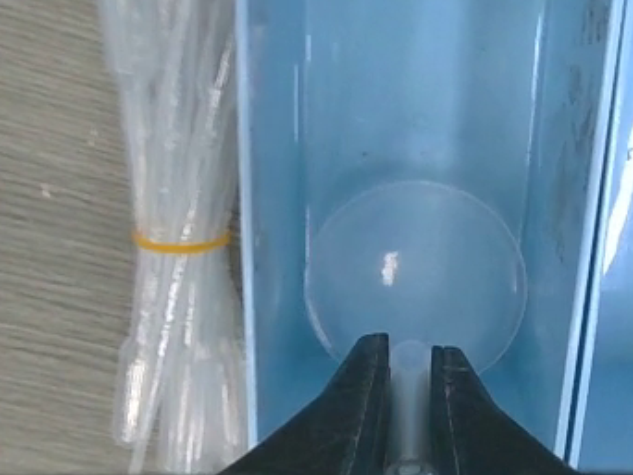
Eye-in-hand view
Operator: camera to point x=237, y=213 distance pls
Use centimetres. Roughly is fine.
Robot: 22 centimetres.
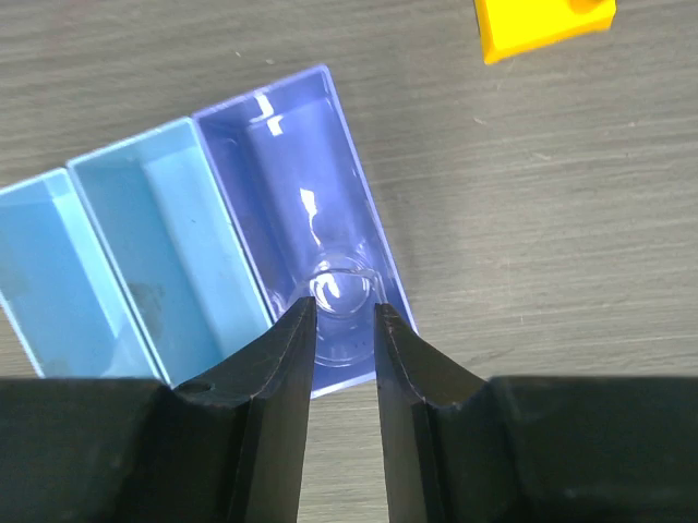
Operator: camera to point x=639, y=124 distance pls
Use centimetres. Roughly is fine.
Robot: 28 centimetres.
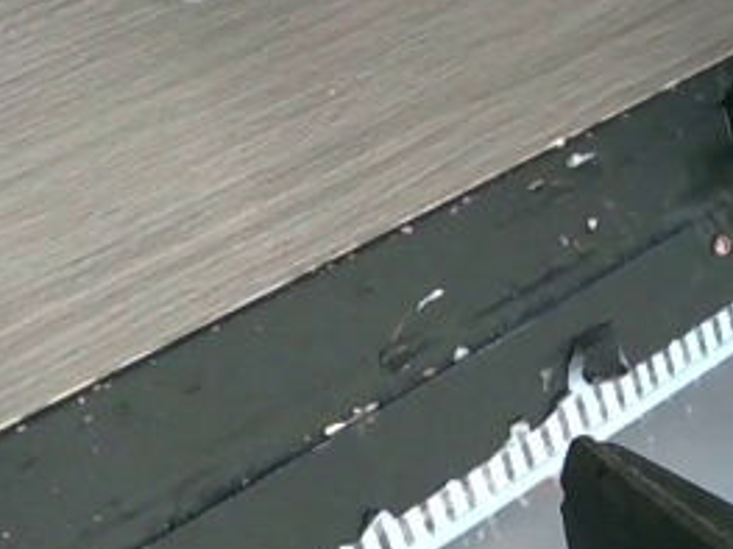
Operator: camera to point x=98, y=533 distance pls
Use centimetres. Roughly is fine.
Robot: 37 centimetres.
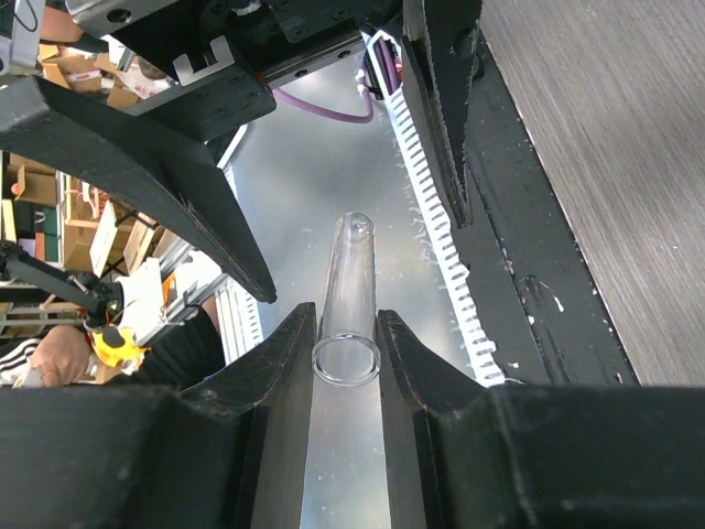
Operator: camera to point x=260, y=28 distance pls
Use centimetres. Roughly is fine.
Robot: 15 centimetres.
